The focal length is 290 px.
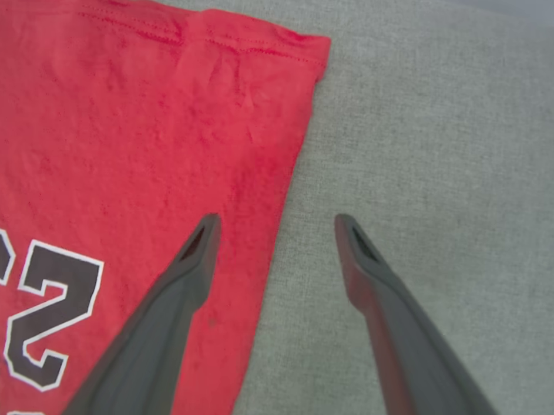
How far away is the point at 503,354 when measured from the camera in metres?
0.18

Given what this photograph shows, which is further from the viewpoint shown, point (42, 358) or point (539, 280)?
point (539, 280)

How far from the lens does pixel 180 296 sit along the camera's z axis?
7.6cm

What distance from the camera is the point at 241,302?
0.17 m

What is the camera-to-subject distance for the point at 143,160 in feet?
0.53

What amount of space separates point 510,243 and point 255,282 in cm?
16.4

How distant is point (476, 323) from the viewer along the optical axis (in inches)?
7.14

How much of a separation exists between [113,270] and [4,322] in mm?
71

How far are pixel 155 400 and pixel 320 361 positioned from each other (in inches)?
5.35

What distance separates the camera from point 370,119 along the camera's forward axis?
0.17 meters

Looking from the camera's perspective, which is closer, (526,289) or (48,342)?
(48,342)

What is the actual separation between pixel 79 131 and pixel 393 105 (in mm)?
186

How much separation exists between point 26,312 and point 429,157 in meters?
0.26

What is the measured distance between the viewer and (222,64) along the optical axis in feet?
0.55

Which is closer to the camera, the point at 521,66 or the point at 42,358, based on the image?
the point at 42,358

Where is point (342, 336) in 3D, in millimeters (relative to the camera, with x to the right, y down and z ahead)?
(39, 78, 173)

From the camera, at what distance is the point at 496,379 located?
185 mm

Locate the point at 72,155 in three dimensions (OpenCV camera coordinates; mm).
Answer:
(-117, -30, 159)

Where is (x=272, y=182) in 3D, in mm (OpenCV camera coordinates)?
(-3, -15, 168)

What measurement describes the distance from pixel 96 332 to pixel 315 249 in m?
0.14

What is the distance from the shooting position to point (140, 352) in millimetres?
61
